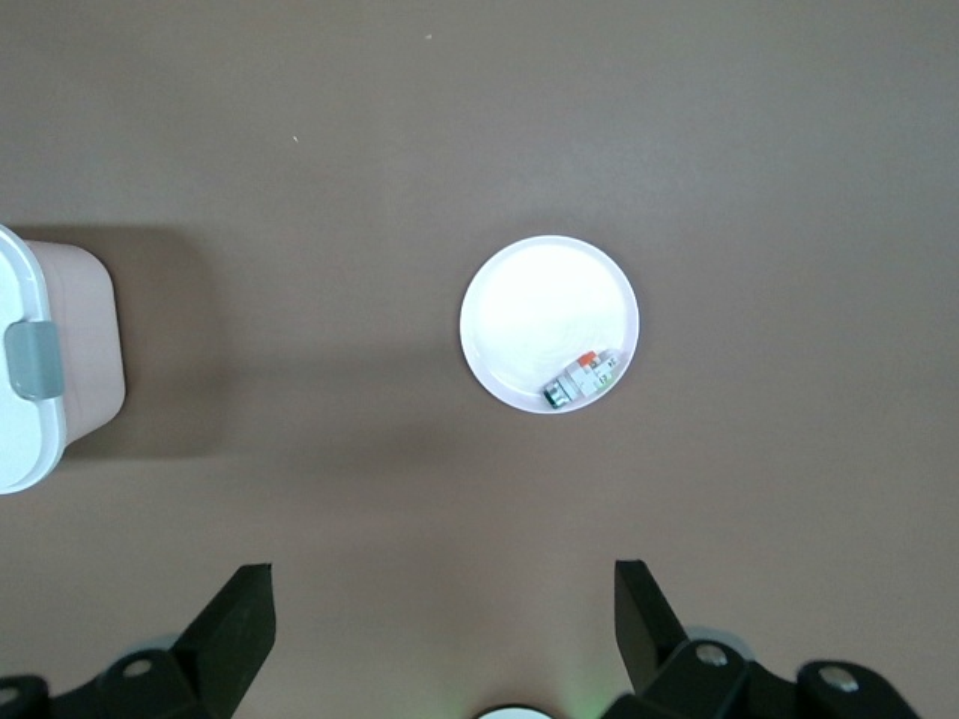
<question>What would you say the width of the white plate at 550,300 is? Answer in cm. No need to be exact. Number only.</question>
<answer>19</answer>
<question>what is distance of the white plate at 550,300 to the camera
Answer in cm. No need to be exact. Number only.</question>
<answer>61</answer>
